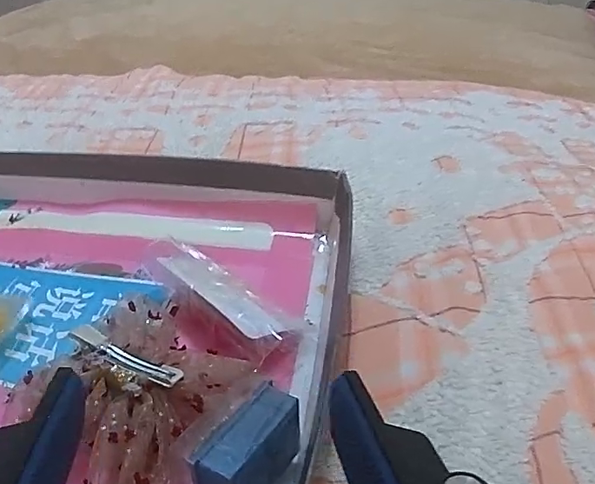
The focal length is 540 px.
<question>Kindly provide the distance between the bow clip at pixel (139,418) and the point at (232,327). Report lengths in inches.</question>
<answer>2.4 inches</answer>
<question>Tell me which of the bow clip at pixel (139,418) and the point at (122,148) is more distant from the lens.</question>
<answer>The point at (122,148)</answer>
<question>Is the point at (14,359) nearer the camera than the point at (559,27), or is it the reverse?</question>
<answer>The point at (14,359)</answer>
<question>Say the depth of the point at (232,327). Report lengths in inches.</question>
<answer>8.6 inches</answer>
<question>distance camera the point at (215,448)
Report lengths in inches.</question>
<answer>6.1 inches</answer>
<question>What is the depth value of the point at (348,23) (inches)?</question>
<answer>35.7 inches</answer>
